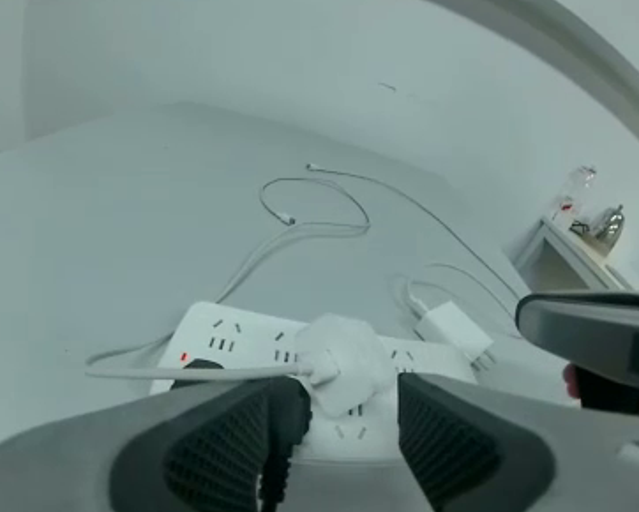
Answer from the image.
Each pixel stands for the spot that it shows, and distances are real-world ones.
Euclidean the spot at x=352, y=414–the spot at x=512, y=244: 1280 millimetres
the spot at x=352, y=414/the spot at x=135, y=41 farther from lens: the spot at x=135, y=41
depth order the spot at x=512, y=244 vs the spot at x=262, y=308 - farther: the spot at x=512, y=244
estimated 3D distance, the spot at x=493, y=255 to the spot at x=135, y=41: 1563 millimetres
